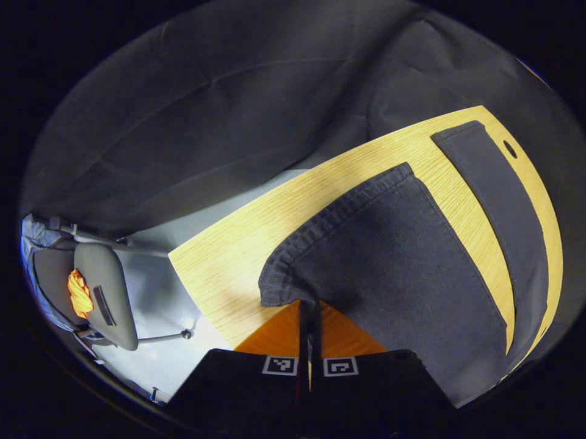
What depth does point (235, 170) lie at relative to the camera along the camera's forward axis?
75.8 cm

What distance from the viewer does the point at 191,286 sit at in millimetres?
163

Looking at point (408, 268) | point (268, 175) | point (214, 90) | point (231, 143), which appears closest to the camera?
point (408, 268)

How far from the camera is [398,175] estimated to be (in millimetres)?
177

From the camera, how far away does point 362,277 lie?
6.13 inches

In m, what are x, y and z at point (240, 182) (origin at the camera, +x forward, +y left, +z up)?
(0.869, 0.246, 0.197)

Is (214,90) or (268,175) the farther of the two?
(268,175)

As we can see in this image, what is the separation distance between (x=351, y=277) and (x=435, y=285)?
0.309 feet

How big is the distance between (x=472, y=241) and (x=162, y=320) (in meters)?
1.620

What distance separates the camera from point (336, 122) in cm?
70.3

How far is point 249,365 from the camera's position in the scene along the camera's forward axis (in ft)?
0.189

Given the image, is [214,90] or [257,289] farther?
[214,90]

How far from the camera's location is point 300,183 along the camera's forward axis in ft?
0.597

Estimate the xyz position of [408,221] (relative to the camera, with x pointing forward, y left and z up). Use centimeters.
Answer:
(16.7, -11.2, -0.1)

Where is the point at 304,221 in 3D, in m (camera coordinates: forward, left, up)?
(0.174, -0.010, -0.002)

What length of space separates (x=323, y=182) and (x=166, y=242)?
1.184 meters

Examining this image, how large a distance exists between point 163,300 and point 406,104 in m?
1.757

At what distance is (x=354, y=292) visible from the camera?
0.501 ft

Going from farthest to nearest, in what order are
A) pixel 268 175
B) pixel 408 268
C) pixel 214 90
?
pixel 268 175 > pixel 214 90 > pixel 408 268

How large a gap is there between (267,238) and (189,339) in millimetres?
1352

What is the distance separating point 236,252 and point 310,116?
604mm

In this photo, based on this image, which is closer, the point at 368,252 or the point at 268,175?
the point at 368,252

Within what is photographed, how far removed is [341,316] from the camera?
112 mm
